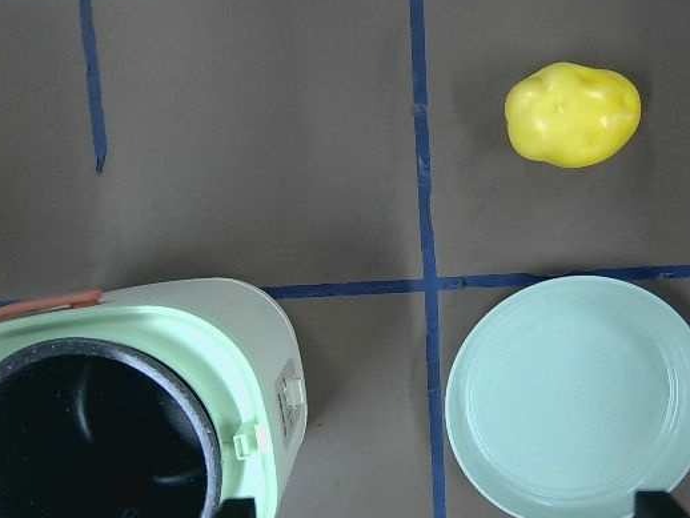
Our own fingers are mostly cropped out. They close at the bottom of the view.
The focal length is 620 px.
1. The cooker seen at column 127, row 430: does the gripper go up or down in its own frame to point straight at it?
Down
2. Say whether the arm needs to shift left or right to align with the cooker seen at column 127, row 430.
left
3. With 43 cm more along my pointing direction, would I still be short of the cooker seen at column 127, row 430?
No
